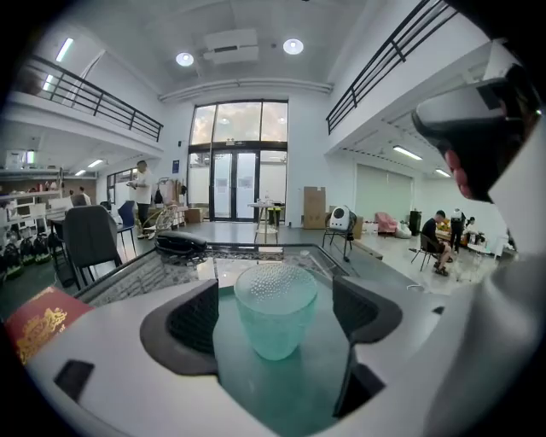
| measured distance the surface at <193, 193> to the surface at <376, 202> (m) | 6.7 |
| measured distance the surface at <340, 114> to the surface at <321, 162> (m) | 1.5 |
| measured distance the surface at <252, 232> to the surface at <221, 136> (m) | 3.4 |
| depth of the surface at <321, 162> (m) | 3.8 |
